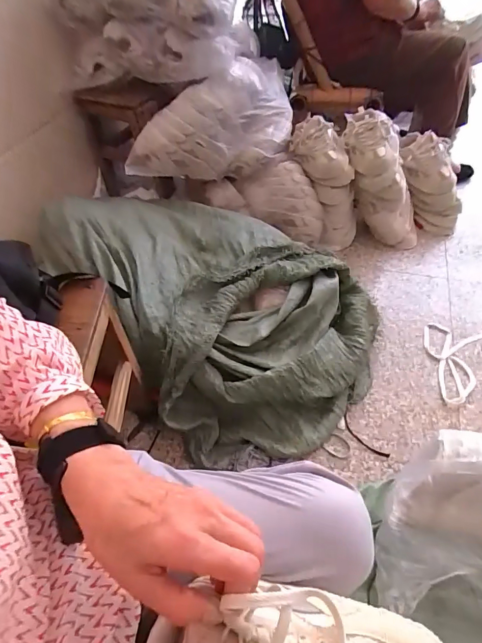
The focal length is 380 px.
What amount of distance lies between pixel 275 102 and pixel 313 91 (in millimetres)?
327

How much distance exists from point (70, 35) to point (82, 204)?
44.3cm

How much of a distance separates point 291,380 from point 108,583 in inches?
21.70

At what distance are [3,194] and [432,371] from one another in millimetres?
1580

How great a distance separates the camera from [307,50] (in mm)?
1145

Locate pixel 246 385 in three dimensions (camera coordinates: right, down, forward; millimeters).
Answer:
(12, 130, 789)

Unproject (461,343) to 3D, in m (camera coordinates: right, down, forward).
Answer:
(0.580, 0.059, 1.012)

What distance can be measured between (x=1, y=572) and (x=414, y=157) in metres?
1.426

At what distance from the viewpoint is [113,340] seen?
661 millimetres

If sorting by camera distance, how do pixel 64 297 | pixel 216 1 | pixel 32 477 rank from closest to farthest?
pixel 32 477
pixel 64 297
pixel 216 1

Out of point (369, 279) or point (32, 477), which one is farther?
point (369, 279)

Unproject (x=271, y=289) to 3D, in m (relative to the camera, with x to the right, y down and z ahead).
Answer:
(0.072, -0.075, 0.902)

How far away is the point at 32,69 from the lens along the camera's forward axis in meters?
1.076

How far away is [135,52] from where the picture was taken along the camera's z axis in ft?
3.053

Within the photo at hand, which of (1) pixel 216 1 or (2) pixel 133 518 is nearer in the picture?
(2) pixel 133 518

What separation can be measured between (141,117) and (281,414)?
2.796ft

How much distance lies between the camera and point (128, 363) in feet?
2.343

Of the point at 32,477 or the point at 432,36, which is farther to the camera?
the point at 432,36

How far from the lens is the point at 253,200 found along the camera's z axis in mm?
1148

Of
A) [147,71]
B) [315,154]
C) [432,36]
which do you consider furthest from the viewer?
[432,36]

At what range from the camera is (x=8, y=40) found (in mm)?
1053

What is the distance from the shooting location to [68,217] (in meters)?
0.855

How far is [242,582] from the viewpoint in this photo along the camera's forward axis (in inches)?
9.88
